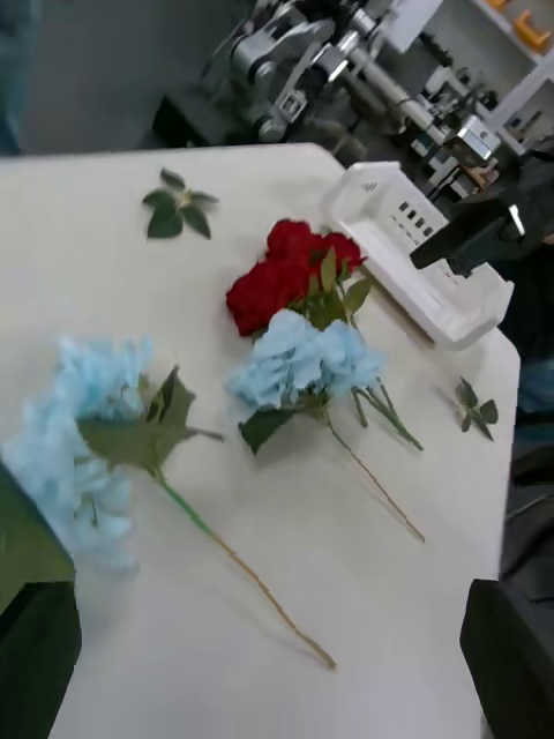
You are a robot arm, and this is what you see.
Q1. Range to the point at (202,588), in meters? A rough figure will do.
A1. about 0.34 meters

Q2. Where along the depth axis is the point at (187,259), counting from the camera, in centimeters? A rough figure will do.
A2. about 56 centimeters

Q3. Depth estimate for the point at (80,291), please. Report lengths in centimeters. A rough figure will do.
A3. about 43 centimeters

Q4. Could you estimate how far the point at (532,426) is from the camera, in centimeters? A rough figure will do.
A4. about 152 centimeters

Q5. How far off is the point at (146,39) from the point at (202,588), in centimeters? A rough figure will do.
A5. about 350 centimeters

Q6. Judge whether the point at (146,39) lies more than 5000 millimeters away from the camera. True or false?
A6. false

